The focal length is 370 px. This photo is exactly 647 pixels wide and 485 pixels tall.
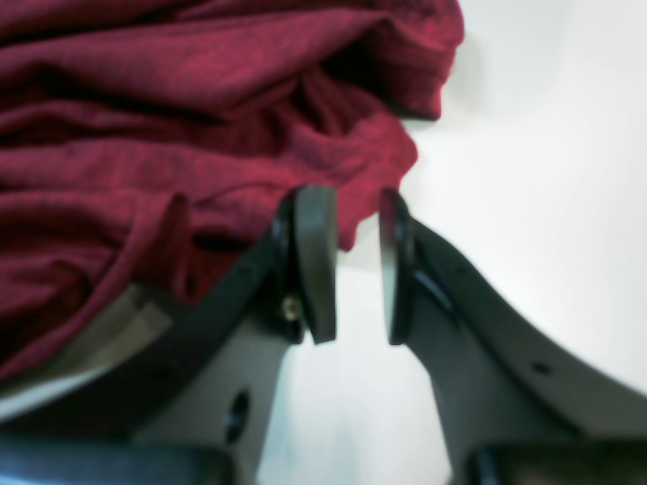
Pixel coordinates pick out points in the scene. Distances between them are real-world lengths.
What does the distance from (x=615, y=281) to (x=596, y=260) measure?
1.3cm

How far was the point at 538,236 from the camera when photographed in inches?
6.58

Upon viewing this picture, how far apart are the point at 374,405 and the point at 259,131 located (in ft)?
0.424

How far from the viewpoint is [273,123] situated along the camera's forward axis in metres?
0.174

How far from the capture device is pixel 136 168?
161mm

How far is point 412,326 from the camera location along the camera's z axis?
90 millimetres

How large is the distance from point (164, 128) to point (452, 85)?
14.2cm

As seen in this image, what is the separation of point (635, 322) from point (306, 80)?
0.190 m

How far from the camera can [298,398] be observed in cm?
14.5

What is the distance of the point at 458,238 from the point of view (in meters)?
0.165

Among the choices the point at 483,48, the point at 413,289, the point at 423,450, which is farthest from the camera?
the point at 483,48

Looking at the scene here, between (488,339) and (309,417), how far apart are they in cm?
10.3

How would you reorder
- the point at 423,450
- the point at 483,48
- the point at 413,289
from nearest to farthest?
the point at 413,289, the point at 423,450, the point at 483,48

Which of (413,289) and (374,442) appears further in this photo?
(374,442)

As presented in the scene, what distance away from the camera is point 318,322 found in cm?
9.2

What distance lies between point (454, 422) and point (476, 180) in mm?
129

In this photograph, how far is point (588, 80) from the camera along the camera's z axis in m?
0.194

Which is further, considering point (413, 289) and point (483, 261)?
point (483, 261)

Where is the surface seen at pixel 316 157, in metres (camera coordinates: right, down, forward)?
(-0.003, -0.038, 0.166)

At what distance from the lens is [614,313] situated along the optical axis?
158 mm

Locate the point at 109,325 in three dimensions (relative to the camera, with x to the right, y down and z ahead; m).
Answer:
(-0.080, 0.031, 0.147)

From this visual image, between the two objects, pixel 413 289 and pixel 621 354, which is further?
pixel 621 354

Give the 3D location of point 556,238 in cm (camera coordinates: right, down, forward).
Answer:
(11.2, -0.2, 16.7)
